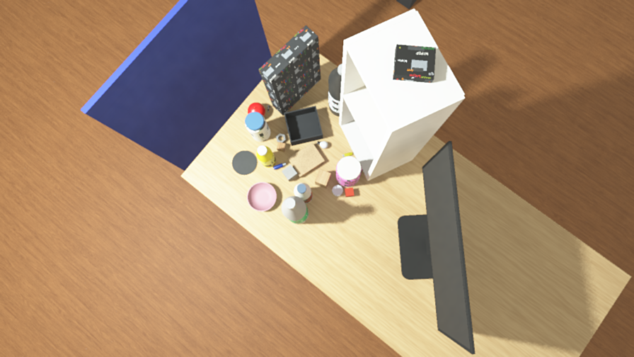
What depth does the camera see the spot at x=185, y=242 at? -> 2.24 m
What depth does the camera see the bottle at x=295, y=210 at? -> 1.25 m
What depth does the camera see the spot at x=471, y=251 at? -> 1.44 m
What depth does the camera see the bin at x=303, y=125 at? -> 1.54 m
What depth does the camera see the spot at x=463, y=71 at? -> 2.37 m
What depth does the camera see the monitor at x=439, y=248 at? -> 1.22 m
